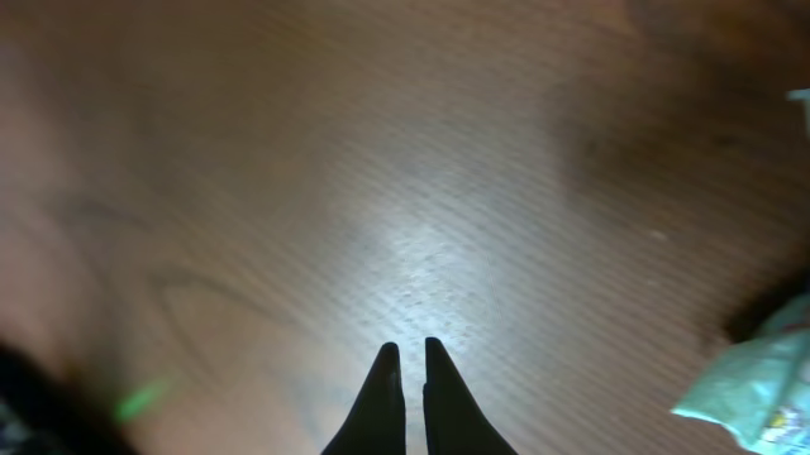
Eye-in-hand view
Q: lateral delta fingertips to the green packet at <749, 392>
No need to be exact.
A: right by 10 centimeters
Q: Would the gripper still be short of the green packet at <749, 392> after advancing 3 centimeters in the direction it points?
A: no
